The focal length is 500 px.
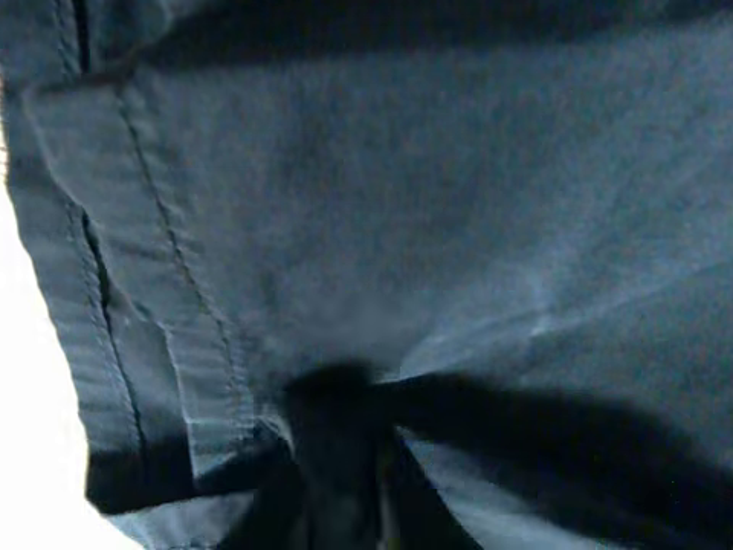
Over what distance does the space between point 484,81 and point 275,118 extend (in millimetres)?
33

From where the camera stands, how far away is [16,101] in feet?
0.258

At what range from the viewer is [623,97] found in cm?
7.7

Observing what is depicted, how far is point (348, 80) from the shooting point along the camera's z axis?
0.076m

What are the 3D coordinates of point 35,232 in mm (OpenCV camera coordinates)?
(-62, -8, 90)

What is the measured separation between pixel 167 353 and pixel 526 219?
74 millimetres

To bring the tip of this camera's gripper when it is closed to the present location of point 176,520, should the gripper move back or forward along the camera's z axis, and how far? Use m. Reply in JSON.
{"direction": "forward", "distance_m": 0.023}

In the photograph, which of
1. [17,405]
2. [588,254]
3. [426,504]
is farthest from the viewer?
[17,405]

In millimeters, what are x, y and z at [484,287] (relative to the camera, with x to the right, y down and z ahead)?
(21, 2, 90)

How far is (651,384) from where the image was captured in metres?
0.101

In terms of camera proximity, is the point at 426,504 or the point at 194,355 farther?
the point at 194,355

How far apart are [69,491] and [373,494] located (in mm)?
90

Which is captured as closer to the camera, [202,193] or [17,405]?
[202,193]

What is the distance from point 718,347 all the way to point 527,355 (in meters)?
0.036

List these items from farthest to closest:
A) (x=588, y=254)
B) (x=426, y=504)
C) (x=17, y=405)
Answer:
(x=17, y=405) → (x=588, y=254) → (x=426, y=504)

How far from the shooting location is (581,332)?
96 mm

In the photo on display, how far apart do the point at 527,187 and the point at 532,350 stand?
0.034 m

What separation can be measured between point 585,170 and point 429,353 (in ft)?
0.143

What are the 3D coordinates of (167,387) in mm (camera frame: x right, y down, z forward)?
(-43, 24, 105)

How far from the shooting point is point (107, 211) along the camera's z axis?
0.086 meters

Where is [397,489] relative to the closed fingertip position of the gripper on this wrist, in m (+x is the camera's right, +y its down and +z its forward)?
(0.008, -0.004, -0.027)

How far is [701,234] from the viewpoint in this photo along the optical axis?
0.282 feet

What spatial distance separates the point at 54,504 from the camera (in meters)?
0.129

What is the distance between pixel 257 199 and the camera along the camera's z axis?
84mm

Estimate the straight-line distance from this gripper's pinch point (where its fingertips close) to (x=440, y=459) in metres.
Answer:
0.025

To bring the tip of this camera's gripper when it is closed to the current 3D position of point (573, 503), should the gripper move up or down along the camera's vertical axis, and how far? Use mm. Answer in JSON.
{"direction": "down", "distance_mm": 19}

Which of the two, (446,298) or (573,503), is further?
(573,503)
